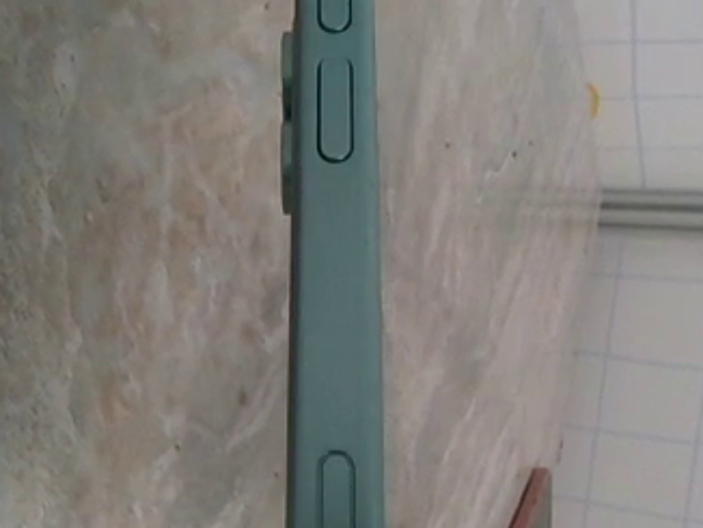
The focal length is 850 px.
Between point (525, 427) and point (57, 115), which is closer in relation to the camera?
point (57, 115)

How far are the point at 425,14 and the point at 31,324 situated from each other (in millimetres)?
229

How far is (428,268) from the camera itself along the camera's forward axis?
36.1 centimetres

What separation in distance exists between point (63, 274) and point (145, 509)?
60mm

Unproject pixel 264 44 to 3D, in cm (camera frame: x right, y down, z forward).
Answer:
(-2.3, -5.6, 22.3)

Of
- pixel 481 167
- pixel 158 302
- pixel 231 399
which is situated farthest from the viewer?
pixel 481 167

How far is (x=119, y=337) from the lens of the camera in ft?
0.574

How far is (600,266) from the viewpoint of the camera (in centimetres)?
88.6

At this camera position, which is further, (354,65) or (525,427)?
(525,427)

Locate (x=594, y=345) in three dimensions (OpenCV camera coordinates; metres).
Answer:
(0.242, 0.083, 0.851)

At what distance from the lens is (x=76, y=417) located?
0.537ft

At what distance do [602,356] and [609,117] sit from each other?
9.13 inches

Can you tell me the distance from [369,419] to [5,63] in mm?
106

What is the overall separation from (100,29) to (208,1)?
3.9 centimetres

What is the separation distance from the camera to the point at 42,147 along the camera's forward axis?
0.153 meters

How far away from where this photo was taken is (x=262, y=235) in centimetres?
22.9

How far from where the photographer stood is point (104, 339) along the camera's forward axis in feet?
0.559

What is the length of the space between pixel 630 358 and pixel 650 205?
15.5cm

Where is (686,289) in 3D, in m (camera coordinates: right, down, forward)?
(0.330, 0.027, 0.846)

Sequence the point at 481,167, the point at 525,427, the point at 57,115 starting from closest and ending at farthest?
the point at 57,115, the point at 481,167, the point at 525,427

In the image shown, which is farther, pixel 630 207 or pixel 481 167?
pixel 630 207

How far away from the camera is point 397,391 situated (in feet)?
1.107

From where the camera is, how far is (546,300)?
61.4 cm
